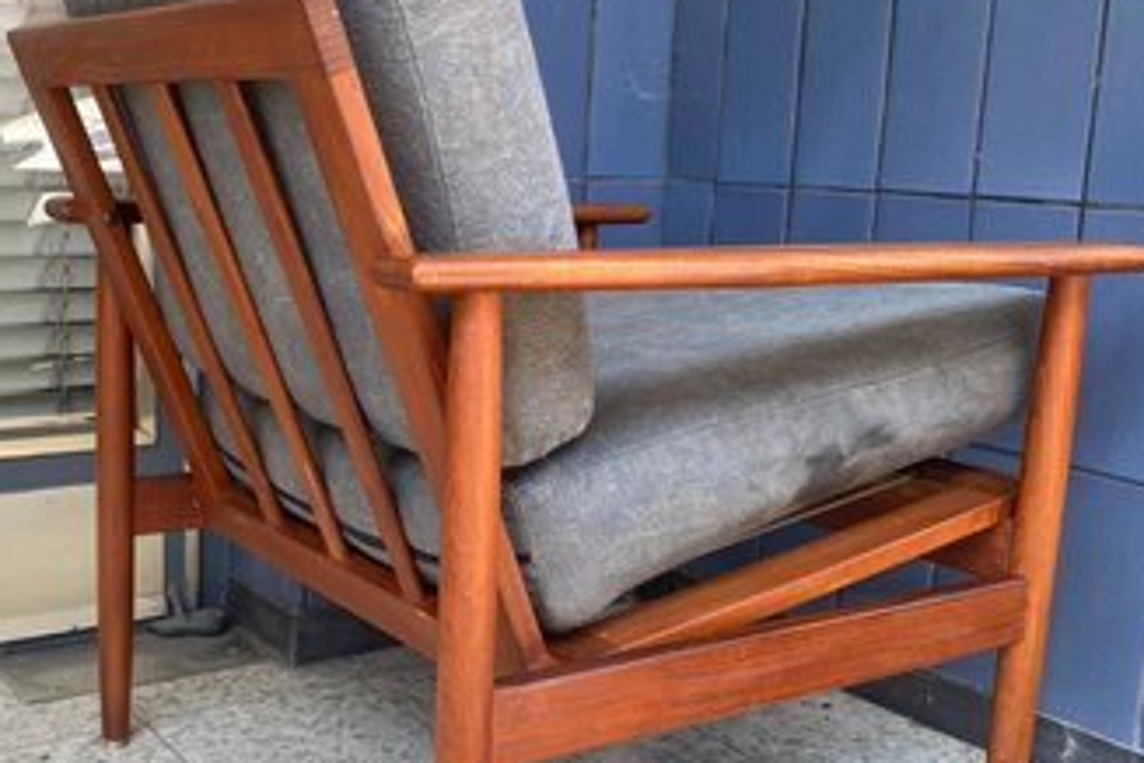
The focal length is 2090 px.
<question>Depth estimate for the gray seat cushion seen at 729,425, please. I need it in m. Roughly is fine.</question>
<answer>about 1.63 m</answer>
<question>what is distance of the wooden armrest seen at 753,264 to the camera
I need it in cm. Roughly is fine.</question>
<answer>about 151 cm</answer>
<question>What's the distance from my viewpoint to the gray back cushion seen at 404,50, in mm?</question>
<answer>about 1429 mm</answer>
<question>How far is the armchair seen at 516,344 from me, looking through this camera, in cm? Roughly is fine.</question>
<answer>about 151 cm</answer>
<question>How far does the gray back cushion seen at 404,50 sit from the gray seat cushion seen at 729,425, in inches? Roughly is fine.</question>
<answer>about 16 in</answer>
